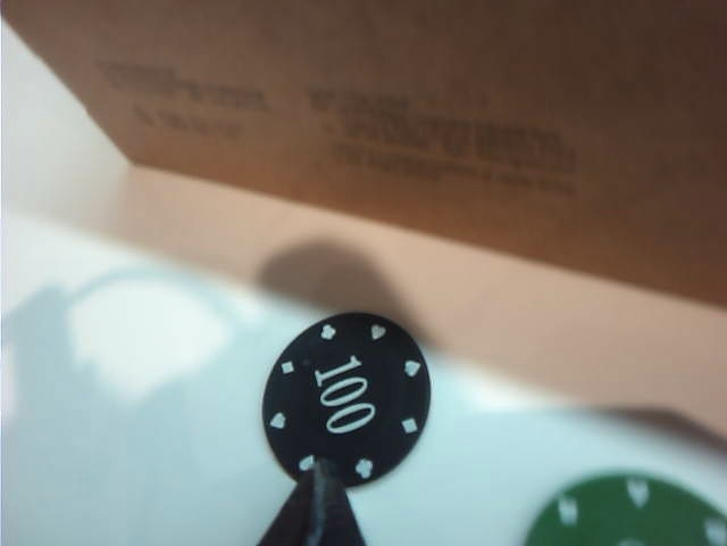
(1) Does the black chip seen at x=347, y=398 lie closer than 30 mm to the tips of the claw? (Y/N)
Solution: Y.
